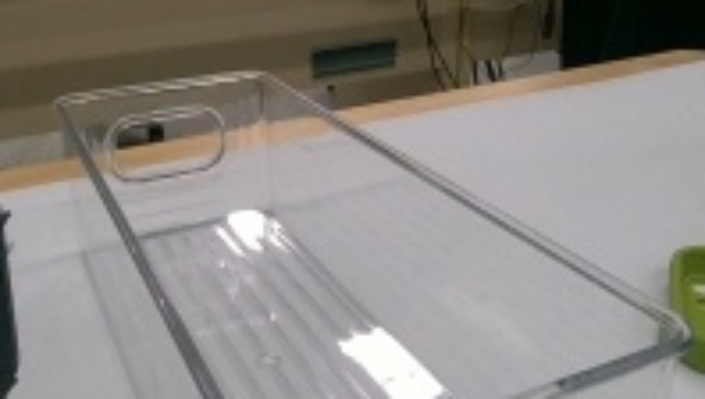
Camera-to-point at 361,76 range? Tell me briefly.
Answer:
Estimated at 1757 mm.
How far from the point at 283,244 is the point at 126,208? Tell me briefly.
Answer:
Roughly 82 mm.
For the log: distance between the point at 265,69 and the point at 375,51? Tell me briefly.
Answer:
Approximately 264 mm.
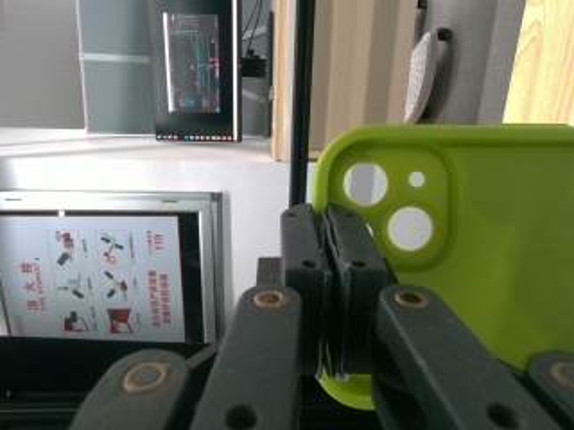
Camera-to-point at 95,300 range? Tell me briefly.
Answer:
Estimated at 1335 mm.
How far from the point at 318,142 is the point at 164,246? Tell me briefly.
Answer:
Roughly 619 mm.
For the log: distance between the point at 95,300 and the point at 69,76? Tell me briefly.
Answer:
Approximately 1311 mm.
